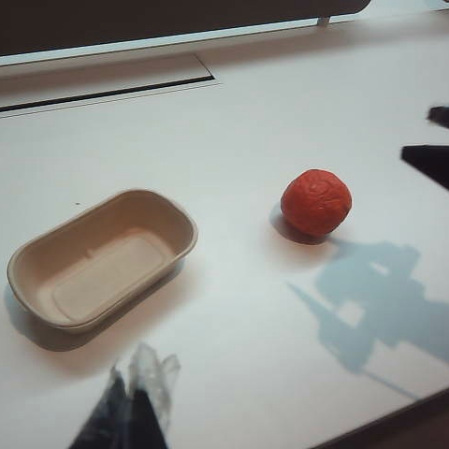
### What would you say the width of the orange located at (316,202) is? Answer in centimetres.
roughly 7.4 centimetres

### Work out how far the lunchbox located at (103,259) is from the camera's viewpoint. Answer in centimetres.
47.1 centimetres.

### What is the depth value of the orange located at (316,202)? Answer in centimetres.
That's 46.1 centimetres.

